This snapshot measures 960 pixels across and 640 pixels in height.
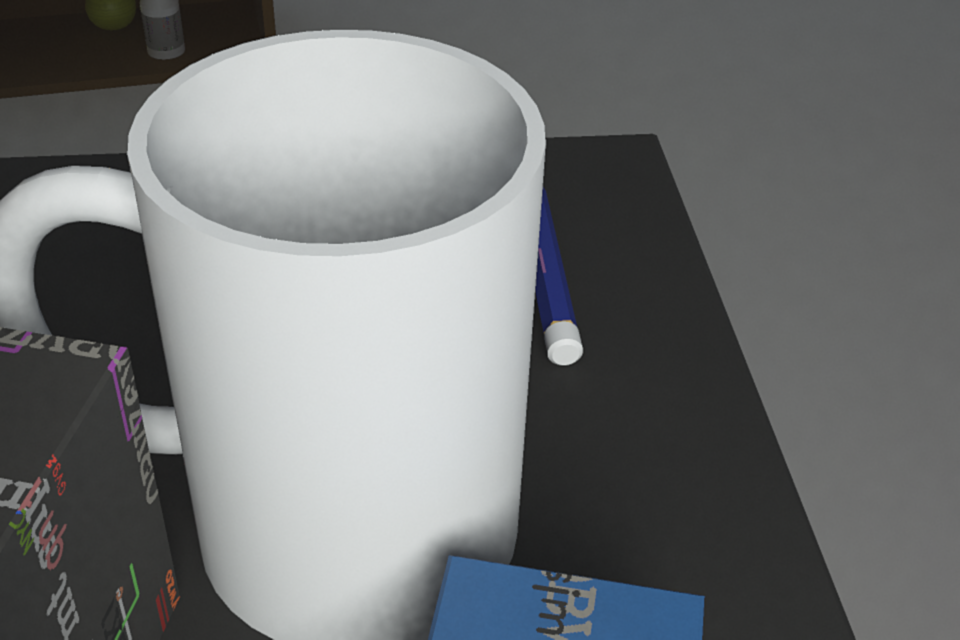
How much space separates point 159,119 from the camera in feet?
0.709

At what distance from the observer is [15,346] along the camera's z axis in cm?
21.3

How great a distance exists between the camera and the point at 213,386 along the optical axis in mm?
212

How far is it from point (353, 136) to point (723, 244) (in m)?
1.560

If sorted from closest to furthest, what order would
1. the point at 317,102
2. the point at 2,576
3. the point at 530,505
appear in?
the point at 2,576 → the point at 317,102 → the point at 530,505

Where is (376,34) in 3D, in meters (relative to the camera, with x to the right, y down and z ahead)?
(-0.019, -0.054, 0.237)

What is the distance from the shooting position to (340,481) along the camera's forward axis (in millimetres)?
218

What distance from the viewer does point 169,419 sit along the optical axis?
0.852 feet

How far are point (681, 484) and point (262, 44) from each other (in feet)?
0.444

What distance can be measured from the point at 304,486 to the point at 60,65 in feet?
6.536

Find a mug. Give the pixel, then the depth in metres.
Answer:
[328, 349], 0.198 metres

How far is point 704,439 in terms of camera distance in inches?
11.79

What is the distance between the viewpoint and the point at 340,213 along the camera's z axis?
0.262 metres

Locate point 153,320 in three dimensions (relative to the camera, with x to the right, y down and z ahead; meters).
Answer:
(-0.084, 0.000, 0.326)

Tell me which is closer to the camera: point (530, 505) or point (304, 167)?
point (304, 167)

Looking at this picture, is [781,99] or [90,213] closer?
[90,213]

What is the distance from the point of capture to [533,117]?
0.216 m

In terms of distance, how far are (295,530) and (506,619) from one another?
43 millimetres
